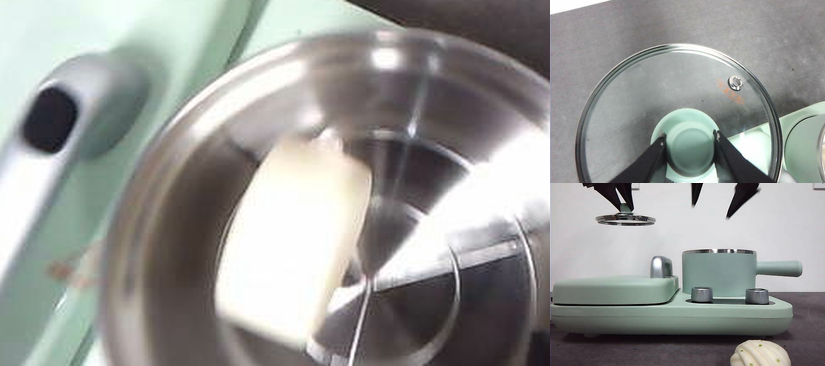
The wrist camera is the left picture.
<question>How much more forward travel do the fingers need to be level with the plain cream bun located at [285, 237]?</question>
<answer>Approx. 0.094 m.</answer>
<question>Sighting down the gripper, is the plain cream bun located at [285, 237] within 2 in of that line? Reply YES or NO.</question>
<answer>YES.</answer>
